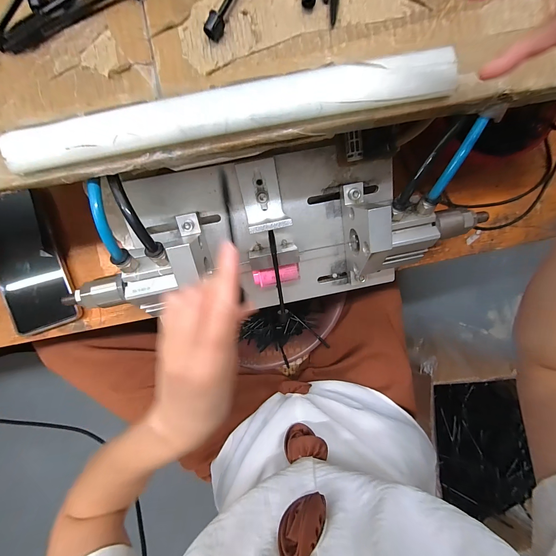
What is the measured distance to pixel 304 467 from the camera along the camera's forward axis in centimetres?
27.2

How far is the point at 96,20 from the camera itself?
0.174 meters

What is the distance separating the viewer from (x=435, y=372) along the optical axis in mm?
616

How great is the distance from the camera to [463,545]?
177 mm

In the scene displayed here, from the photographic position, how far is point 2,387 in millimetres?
1188

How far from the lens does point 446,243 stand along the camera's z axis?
0.324m

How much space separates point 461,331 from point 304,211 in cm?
76.3

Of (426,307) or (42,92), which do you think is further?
(426,307)

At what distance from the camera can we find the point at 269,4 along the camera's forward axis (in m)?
0.173

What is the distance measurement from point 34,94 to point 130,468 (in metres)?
0.306

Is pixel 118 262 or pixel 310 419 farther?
pixel 310 419

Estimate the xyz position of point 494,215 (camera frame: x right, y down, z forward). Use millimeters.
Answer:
(270, -78, 324)

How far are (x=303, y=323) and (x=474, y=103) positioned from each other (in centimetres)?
40.1

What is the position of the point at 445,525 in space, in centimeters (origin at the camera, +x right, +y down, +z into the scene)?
(12.2, 17.9, 18.9)

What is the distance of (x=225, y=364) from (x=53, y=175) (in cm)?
17.3

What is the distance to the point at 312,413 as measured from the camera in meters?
0.362

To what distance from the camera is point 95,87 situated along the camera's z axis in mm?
175

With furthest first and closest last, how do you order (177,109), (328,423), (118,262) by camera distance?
(328,423) → (118,262) → (177,109)

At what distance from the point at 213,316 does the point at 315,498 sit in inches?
7.69

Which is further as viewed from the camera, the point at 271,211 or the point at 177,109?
the point at 271,211

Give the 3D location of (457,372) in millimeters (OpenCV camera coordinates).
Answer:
(423, 223, 612)

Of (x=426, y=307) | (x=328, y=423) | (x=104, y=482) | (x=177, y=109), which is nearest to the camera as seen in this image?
(x=177, y=109)

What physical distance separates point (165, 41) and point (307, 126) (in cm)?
11.1
